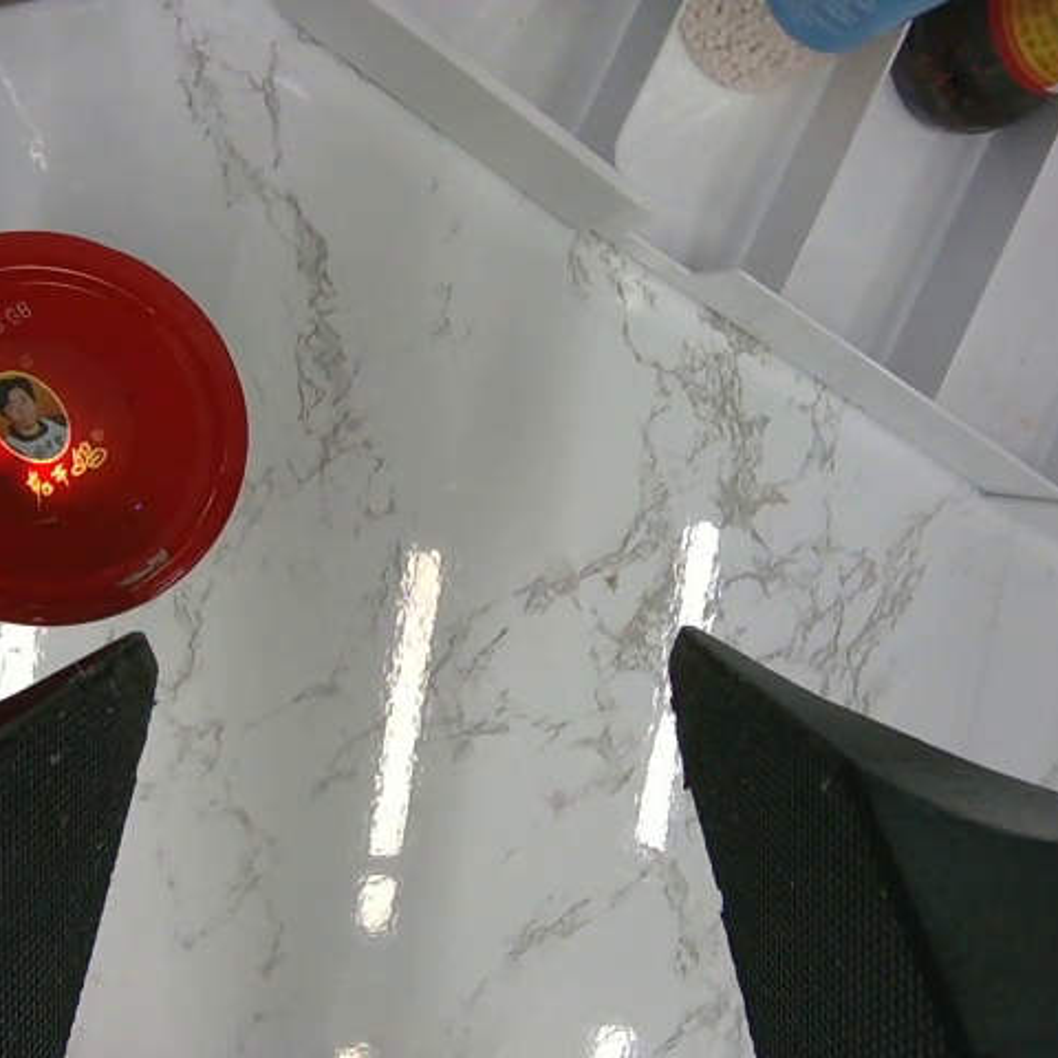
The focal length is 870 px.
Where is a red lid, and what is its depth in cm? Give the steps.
Pixel: (38, 408)
Endpoints: (36, 234), (36, 622)
Size in pixels = 622 - 234 = 388 px
Real size ~ 6.4 cm
Depth = focal length * real size / size in pixels = 870 * 6.4 / 388 = 14.4 cm
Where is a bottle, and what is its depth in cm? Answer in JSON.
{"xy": [979, 65], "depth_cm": 30.0}
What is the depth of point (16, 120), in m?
0.252
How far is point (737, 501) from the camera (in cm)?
34.3
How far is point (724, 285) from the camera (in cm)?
30.0
